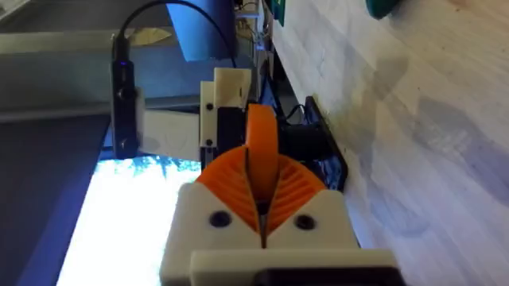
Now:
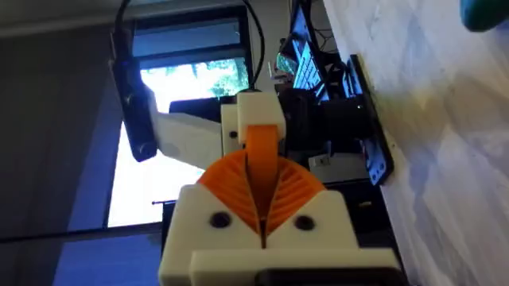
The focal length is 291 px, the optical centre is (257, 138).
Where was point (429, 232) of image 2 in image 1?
[381, 206]
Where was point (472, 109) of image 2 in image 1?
[388, 79]
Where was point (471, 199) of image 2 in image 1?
[401, 148]
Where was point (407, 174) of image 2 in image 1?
[358, 167]
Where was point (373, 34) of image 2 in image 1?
[322, 72]
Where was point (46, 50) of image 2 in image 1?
[13, 135]
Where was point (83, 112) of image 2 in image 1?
[37, 198]
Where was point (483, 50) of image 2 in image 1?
[386, 34]
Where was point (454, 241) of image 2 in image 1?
[398, 196]
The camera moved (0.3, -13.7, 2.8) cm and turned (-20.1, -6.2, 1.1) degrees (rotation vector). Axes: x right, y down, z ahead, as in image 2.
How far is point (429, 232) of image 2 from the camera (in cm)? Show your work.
Same point in image 1: (381, 206)
Lens distortion: small
With the camera's turn undone = (381, 206) rotated by (20.1, 6.2, -1.1) degrees = (418, 101)
Parallax in y = 101 - 232 = -131 px
Pixels from centre = 101 - 138 = -37 px
Depth = (focal length × move down - pixels from centre × move ahead) / parallax = (291 × (-13.7) - (-37) × 2.8) / (-131) = (-3986.7 - (-103.6)) / (-131) = -3883.1 / (-131) = 29.6 cm
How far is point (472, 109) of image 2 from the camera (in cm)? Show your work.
Same point in image 1: (388, 79)
Lens distortion: small
With the camera's turn undone = (388, 79) rotated by (20.1, 6.2, -1.1) degrees = (451, -53)
Parallax in y = -53 - 109 = -162 px
Pixels from centre = -53 - 138 = -191 px
Depth = (focal length × move down - pixels from centre × move ahead) / parallax = (291 × (-13.7) - (-191) × 2.8) / (-162) = (-3986.7 - (-534.8)) / (-162) = -3451.9 / (-162) = 21.3 cm
